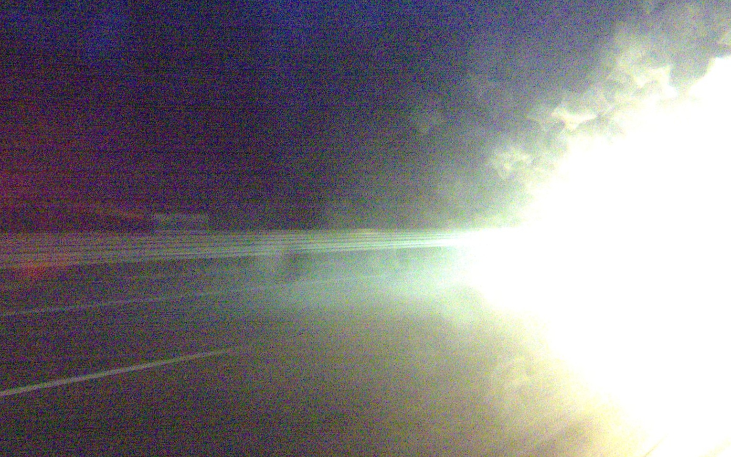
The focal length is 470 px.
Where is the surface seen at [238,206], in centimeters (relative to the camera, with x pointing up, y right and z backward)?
(95, -572, -2105)

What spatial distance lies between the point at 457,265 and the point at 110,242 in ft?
32.6

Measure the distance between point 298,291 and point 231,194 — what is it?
14.0 meters

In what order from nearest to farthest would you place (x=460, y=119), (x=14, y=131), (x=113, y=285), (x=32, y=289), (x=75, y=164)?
(x=32, y=289), (x=113, y=285), (x=14, y=131), (x=75, y=164), (x=460, y=119)

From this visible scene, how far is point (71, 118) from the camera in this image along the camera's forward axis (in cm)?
2057

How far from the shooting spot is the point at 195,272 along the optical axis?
12370 millimetres

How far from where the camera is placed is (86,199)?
17.2m

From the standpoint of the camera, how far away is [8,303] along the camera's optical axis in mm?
9495

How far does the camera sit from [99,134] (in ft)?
65.0

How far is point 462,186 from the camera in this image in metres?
37.0

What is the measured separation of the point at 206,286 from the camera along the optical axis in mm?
9668

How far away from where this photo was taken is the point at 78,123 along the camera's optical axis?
1912 cm

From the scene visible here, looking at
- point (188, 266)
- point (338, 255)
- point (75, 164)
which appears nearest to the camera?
point (188, 266)

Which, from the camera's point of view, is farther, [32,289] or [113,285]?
[113,285]

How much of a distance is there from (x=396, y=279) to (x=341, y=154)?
52.8 ft

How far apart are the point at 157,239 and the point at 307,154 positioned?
15940 millimetres

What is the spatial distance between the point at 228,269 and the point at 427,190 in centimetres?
1866

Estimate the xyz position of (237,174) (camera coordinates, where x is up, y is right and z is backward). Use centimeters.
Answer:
(255, -626, -2265)

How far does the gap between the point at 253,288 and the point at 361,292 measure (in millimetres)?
2208

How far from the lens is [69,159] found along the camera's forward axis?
2095 cm

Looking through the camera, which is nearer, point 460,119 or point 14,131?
point 14,131

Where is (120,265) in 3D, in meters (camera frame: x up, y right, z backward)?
(-0.87, -5.92, -11.09)

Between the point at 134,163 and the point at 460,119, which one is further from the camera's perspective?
the point at 460,119
